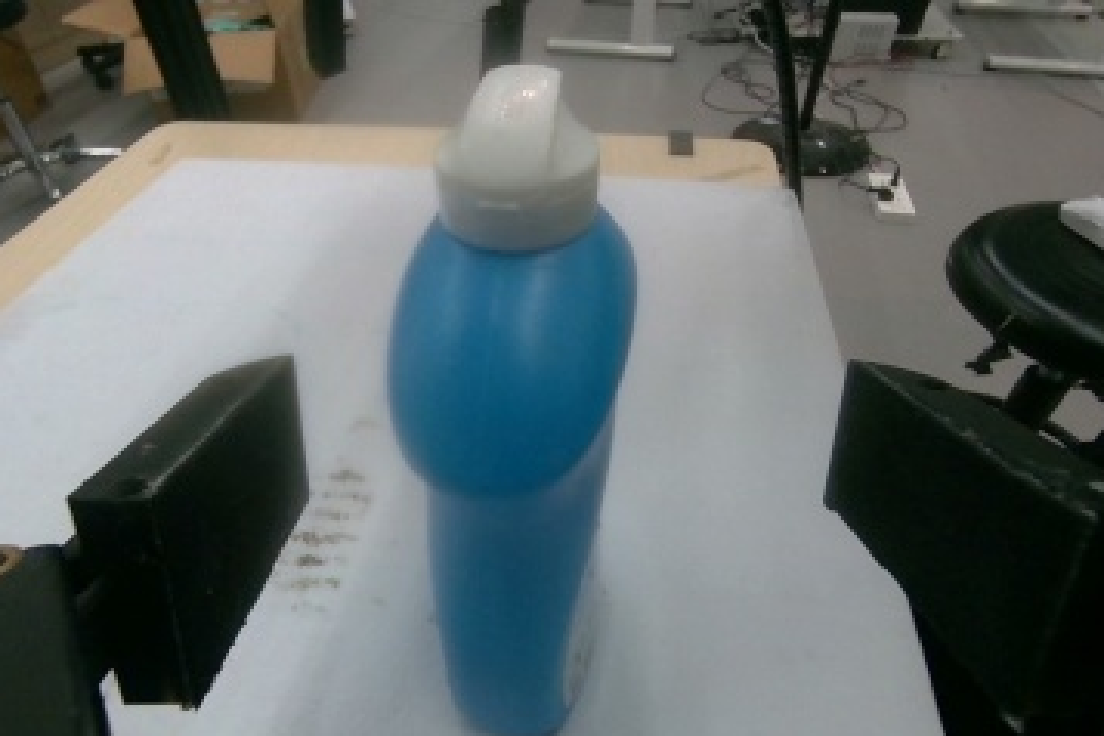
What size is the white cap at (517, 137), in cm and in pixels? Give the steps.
Physical size ~ 3.6 cm
Edge pixels: (517, 66), (517, 248)
Size in pixels = 248 - 66 = 182 px
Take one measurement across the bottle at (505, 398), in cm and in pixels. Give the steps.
Physical size ~ 4.7 cm
Edge pixels: (387, 383), (614, 413)
Size in pixels = sqrt((614 - 387)**2 + (413 - 383)**2) = 229 px
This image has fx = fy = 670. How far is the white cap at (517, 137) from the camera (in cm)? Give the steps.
Distance from the camera = focal length * physical size / size in pixels = 670 * 3.6 / 182 = 13.3 cm
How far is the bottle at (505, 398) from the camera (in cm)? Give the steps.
Distance from the camera = focal length * physical size / size in pixels = 670 * 4.7 / 229 = 13.8 cm
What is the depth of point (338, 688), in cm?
24.3
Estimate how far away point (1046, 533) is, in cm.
6.4
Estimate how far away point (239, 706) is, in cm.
24.0
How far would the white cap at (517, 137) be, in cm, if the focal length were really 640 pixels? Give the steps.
Distance from the camera = focal length * physical size / size in pixels = 640 * 3.6 / 182 = 12.7 cm
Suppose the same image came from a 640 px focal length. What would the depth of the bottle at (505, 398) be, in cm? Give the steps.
Distance from the camera = focal length * physical size / size in pixels = 640 * 4.7 / 229 = 13.1 cm
